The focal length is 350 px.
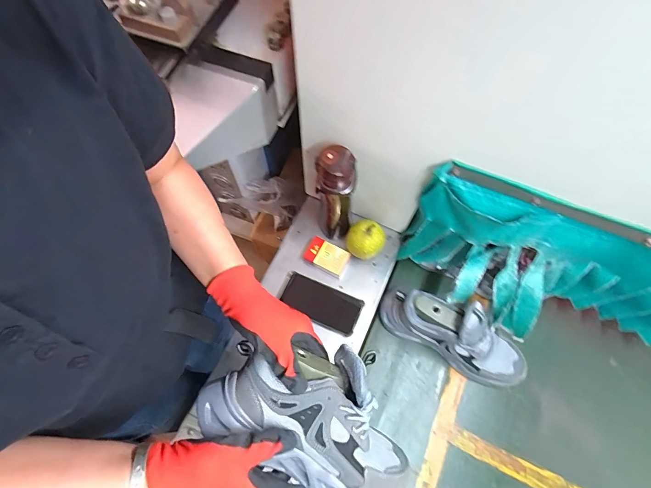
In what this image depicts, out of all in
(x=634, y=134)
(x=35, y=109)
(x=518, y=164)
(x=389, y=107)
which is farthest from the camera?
(x=389, y=107)

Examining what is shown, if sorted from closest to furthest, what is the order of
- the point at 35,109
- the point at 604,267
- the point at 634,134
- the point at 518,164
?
the point at 35,109
the point at 634,134
the point at 518,164
the point at 604,267

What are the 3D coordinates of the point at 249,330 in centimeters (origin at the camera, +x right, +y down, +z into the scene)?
(-8.5, 9.7, 38.7)

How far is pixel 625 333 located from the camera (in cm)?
72.7

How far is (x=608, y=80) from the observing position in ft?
1.031

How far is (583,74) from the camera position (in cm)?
32.0

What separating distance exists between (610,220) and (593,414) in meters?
0.447

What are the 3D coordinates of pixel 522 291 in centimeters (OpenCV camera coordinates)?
(34.6, 8.3, 60.9)

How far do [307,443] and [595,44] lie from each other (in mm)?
481

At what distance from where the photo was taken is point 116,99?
0.827 ft

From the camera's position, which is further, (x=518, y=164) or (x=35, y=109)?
(x=518, y=164)

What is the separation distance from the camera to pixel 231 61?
542 millimetres

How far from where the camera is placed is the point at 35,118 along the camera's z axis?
0.655 ft

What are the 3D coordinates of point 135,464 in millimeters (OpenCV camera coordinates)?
(-180, 209, 328)

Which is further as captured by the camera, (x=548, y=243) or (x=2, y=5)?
(x=548, y=243)

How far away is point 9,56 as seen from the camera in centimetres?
18.1

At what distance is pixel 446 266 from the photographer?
2.281 feet

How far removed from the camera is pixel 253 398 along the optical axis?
399mm

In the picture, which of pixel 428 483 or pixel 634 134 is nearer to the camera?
pixel 634 134

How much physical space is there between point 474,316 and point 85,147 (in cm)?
57.8

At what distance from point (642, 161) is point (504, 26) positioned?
9.33 inches

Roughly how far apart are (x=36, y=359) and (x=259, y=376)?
0.710 feet

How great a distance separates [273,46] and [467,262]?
1.608 ft
